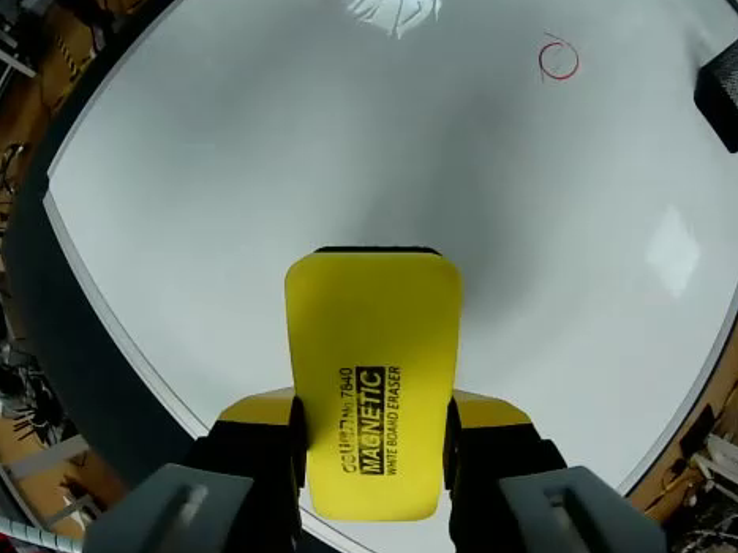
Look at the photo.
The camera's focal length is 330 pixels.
- What's the z-distance of the spot at 459,446 from the camera? Round it. Say it as you would aloud.
- Seven centimetres.
- The spot at 332,315 is less than 3 centimetres from camera, true?
- No.
- how far is the spot at 459,446 from the spot at 301,128 in real life
Round it. Say it as you would aloud.
- Eighteen centimetres.
- Tell me the distance between the camera and the spot at 258,18. Round it. Say it as you would aloud.
- Nineteen centimetres.
- Find the distance between the spot at 362,217 and the camera. Round it. Say it as you would aloud.
- Eighteen centimetres.
- distance camera the spot at 478,155
Round it. Say it as you would aloud.
- Eighteen centimetres.
